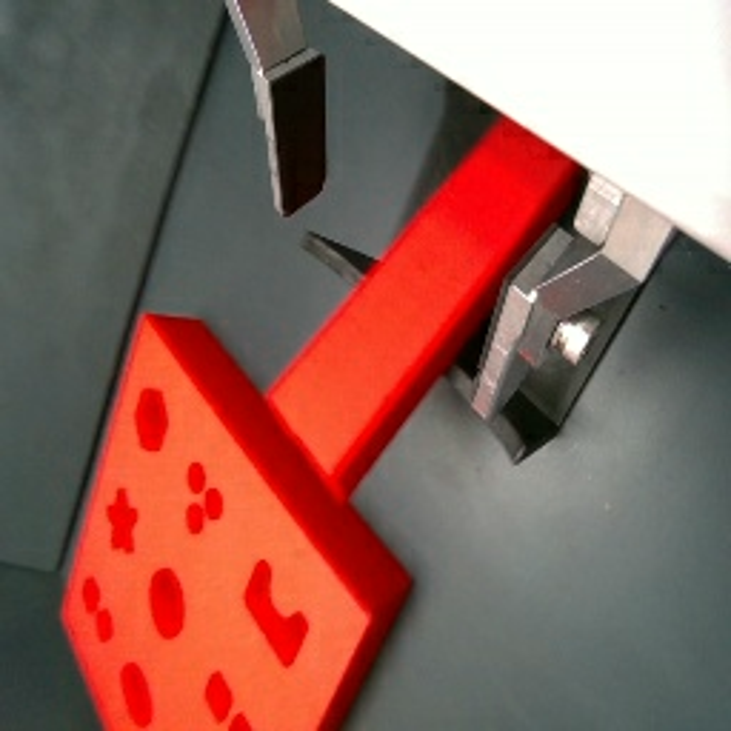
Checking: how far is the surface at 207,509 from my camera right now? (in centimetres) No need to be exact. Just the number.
28
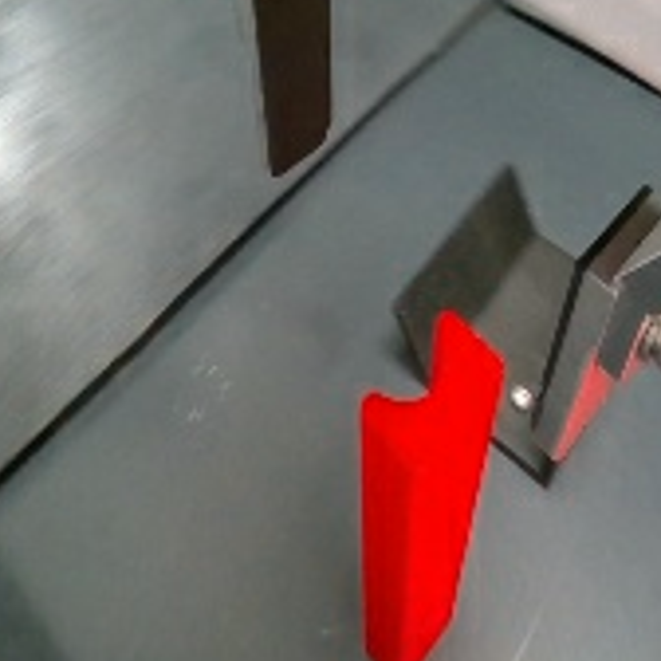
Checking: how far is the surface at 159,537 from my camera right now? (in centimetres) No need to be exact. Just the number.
32
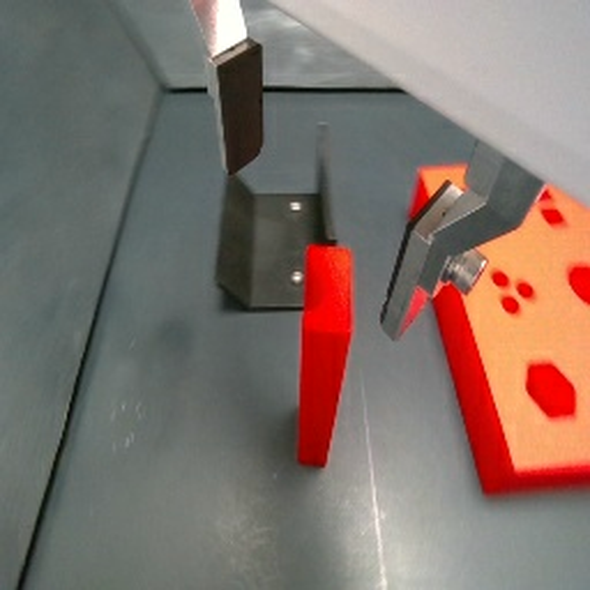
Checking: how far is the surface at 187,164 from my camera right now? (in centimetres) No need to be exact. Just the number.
45
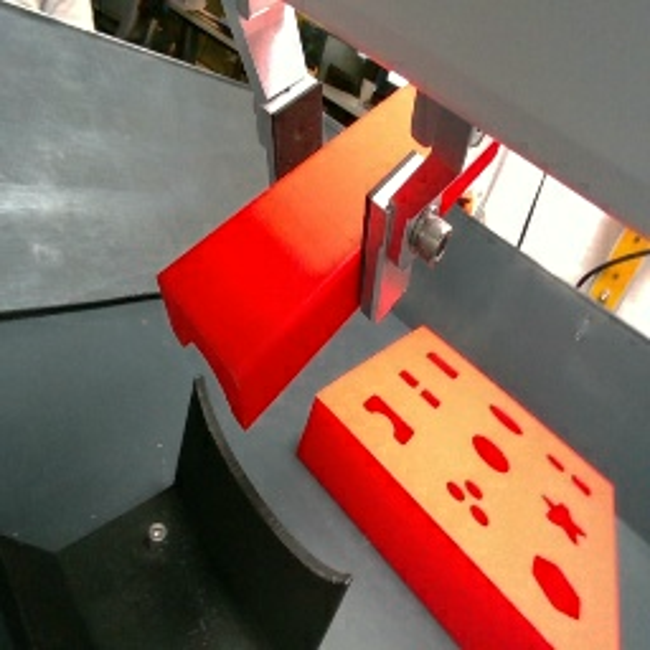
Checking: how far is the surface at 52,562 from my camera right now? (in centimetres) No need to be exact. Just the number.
20
